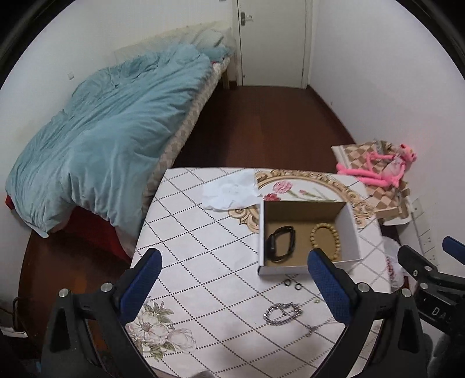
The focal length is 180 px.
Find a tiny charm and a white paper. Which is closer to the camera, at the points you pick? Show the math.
Tiny charm: pixel (296, 313), depth ≈ 25.3 cm
White paper: pixel (236, 190), depth ≈ 40.9 cm
Compare the depths: 25.3 < 40.9
Closer to the camera: tiny charm
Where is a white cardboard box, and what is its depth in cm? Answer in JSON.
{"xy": [344, 222], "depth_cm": 30.4}
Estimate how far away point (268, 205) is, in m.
0.33
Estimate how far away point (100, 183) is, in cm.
30.9
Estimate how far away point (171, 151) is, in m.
0.56
